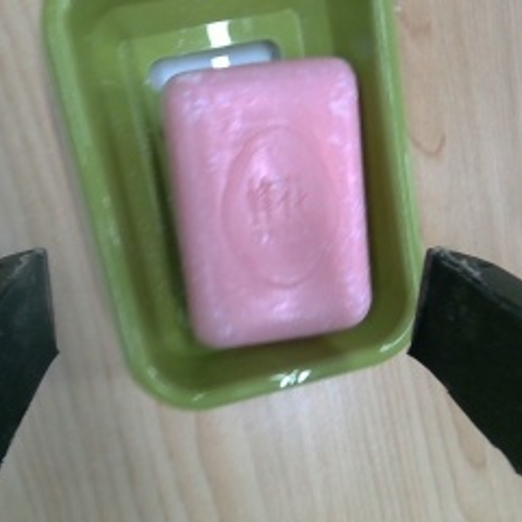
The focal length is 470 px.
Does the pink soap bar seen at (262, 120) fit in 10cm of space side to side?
yes

